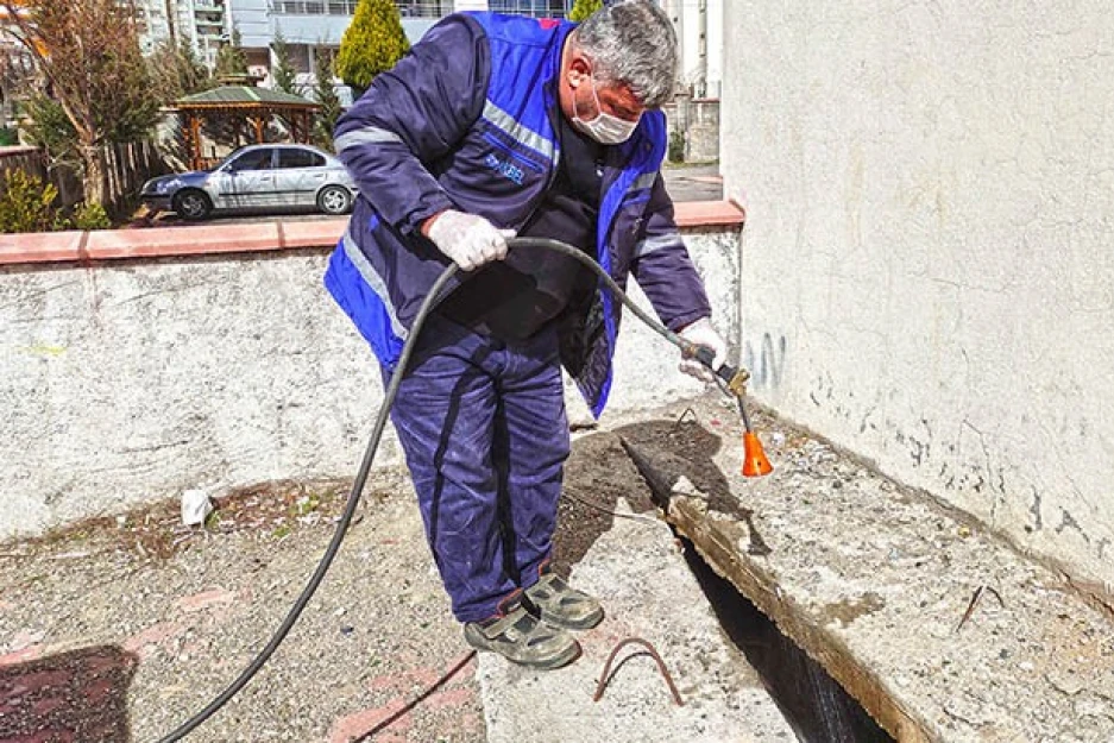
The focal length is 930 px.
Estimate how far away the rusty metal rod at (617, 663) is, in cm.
261.1
